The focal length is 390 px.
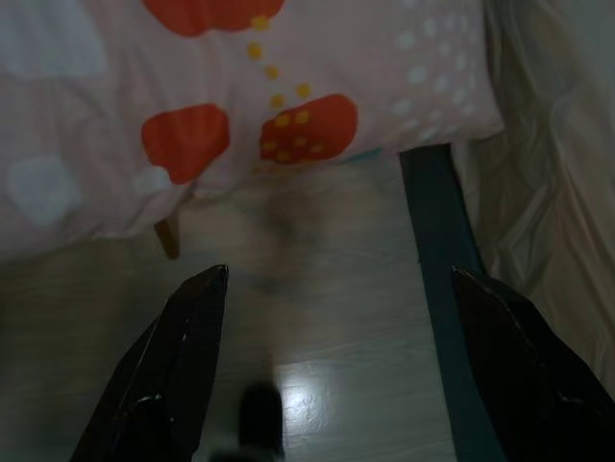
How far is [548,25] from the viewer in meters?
0.342

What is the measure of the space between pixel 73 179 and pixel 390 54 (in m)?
0.227

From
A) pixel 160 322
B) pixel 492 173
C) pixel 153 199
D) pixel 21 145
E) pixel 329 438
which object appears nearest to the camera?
pixel 160 322

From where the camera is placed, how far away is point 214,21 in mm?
234

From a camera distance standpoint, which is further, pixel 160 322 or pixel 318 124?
pixel 318 124

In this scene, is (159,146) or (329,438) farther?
(329,438)

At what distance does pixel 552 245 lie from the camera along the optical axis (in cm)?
34.9

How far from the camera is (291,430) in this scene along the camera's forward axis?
665 mm

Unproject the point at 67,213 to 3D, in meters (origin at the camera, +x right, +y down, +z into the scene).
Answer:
(-0.157, -0.009, 0.255)

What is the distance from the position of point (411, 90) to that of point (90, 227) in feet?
0.842

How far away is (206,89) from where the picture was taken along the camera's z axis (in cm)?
24.2

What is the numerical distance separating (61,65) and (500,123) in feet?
1.198

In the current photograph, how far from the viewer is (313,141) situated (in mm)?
297

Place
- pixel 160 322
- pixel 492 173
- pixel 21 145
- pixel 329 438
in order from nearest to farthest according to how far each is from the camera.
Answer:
pixel 160 322
pixel 21 145
pixel 492 173
pixel 329 438

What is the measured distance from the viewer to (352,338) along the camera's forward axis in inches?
27.82

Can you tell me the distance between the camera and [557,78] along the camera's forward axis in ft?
1.111

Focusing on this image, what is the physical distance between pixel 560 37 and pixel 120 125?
0.361m

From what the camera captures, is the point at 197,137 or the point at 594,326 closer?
the point at 197,137

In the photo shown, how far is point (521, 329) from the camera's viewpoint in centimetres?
7.8

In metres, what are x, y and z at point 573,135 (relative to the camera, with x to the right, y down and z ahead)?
(0.227, -0.079, 0.332)

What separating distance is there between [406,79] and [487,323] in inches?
9.51

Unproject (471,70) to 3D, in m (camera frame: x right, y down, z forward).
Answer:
(0.137, -0.131, 0.325)
